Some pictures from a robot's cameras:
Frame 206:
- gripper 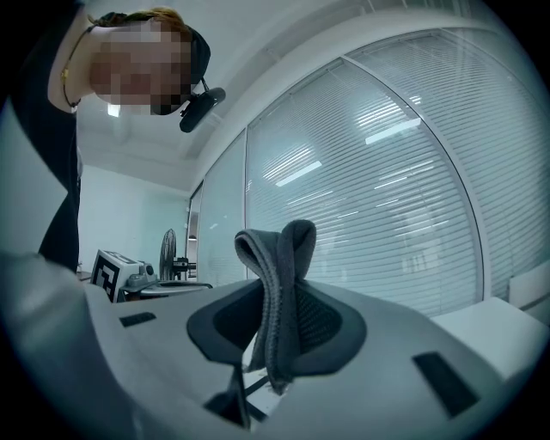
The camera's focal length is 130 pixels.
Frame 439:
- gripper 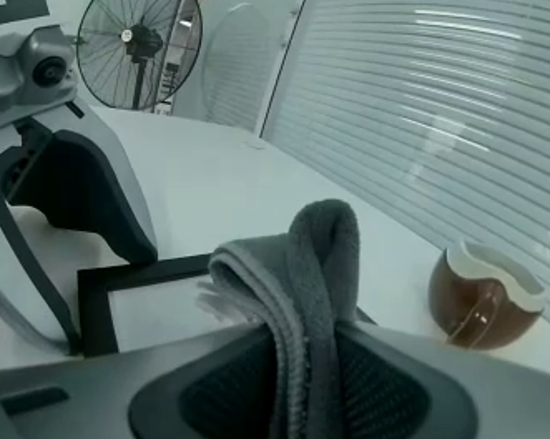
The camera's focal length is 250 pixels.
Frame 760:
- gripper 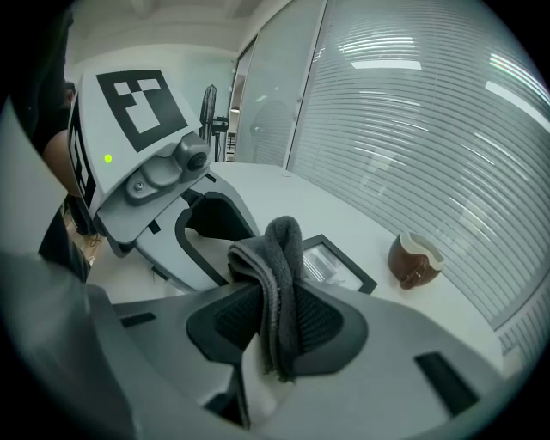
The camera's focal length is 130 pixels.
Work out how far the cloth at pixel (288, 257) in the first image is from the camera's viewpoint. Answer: About 101 mm.
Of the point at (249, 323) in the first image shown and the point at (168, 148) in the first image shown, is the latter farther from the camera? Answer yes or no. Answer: yes
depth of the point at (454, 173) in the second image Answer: That's 324 mm.
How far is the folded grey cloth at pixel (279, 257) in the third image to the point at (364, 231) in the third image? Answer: Around 262 mm.
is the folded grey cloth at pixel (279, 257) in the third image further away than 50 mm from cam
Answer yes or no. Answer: yes
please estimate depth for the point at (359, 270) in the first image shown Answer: About 398 mm.
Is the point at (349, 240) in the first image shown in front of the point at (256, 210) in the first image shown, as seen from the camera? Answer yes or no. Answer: yes
